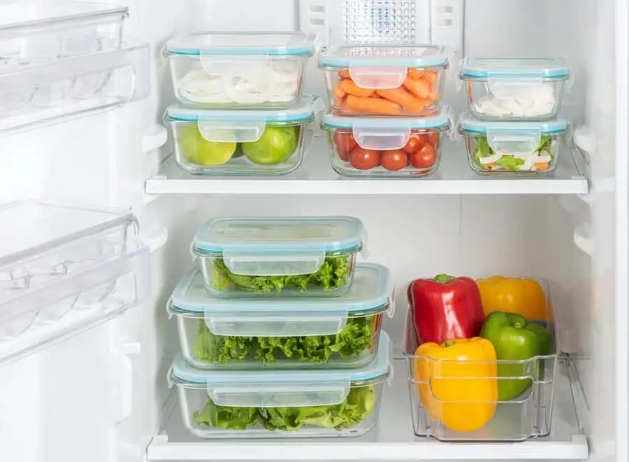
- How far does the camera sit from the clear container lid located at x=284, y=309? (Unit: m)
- 1.54 m
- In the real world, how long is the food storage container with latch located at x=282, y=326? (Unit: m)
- 0.22 m
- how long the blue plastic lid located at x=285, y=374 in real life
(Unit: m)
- 0.23 m
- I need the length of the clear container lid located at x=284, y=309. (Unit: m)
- 0.23 m
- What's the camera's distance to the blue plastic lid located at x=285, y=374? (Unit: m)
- 1.55 m
